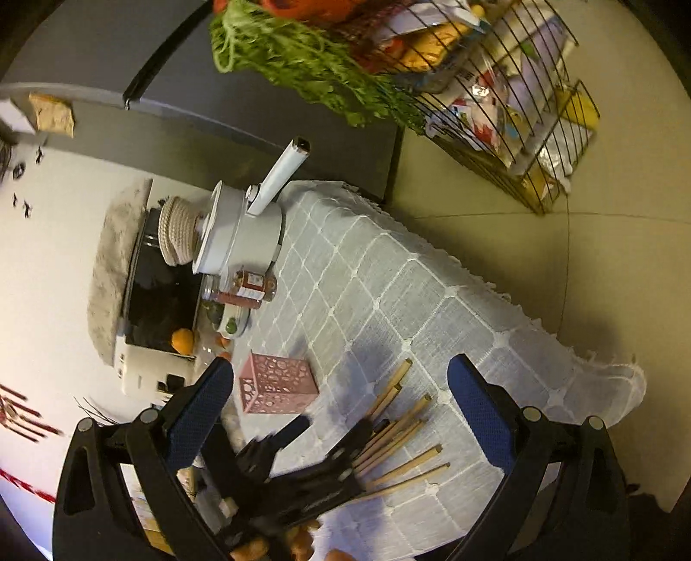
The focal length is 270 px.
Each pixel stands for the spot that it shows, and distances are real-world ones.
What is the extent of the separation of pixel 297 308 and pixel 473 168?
470 millimetres

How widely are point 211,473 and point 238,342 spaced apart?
628 millimetres

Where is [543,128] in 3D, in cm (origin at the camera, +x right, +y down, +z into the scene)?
(28.7, -22.2, 24.2)

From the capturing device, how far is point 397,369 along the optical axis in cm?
26.9

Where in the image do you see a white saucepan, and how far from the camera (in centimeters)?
(242, 233), 53.8 centimeters

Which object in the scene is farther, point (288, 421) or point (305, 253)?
point (305, 253)

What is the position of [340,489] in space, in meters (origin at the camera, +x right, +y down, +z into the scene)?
(0.000, 0.145, 0.148)

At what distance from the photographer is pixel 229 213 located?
1.690 ft

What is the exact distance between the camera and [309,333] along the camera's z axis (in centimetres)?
43.5

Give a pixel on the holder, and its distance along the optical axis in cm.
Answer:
(277, 384), 34.9 cm

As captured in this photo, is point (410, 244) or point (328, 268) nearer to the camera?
point (410, 244)

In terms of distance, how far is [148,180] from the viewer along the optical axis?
0.576 metres

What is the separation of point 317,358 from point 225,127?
530mm

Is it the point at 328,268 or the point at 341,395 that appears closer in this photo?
the point at 341,395

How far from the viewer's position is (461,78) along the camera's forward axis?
0.709 feet

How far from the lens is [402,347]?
10.64 inches

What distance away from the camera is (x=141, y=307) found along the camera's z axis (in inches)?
25.97

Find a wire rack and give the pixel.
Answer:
(510,99)

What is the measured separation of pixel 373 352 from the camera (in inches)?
12.03

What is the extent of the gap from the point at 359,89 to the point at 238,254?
433 millimetres

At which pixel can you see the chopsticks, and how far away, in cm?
(402, 432), 23.9 cm

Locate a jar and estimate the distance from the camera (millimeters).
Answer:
(246,287), 538 millimeters
